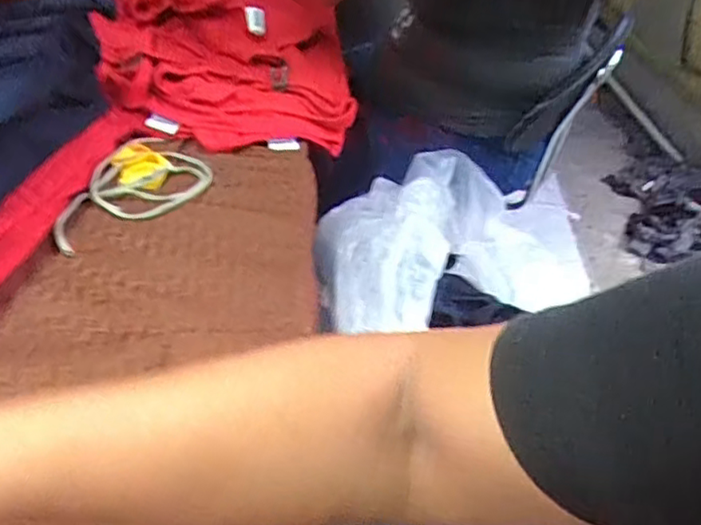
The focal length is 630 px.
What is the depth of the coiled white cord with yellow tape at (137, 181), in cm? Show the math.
Opposite edges: (53, 241), (207, 164)
Physical size ≈ 17.7 cm
Size in the image = √((207 − 53)² + (241 − 164)²) = 172 px
Distance = focal length × physical size ÷ size in the image = 630 × 17.7 ÷ 172 = 64.8 cm
